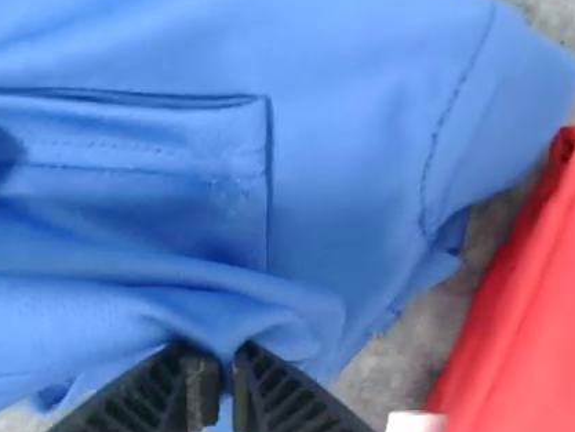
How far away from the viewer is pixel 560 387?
0.155 m

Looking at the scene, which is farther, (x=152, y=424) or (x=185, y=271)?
(x=185, y=271)

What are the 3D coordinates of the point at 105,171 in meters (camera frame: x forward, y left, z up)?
(0.141, 0.041, 0.010)

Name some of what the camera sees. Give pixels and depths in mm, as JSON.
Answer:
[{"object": "blue shirt", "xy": [87, 182], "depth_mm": 140}]

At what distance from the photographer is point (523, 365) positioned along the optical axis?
0.491 feet

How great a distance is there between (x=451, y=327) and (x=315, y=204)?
0.062m

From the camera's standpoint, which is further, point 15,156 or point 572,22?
point 572,22

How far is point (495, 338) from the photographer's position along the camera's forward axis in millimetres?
146

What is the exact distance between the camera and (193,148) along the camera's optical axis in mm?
141

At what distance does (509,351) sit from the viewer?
0.147m

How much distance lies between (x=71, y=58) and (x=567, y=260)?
11.9 centimetres

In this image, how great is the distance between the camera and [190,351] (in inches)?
4.90

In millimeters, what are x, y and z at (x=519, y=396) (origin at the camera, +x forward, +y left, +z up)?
(153, -57, -44)

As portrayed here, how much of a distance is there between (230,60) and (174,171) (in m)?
0.028

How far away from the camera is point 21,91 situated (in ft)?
0.447

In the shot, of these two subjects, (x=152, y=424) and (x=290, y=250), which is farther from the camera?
(x=290, y=250)

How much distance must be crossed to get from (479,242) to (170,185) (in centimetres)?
8.6

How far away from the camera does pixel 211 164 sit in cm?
14.2
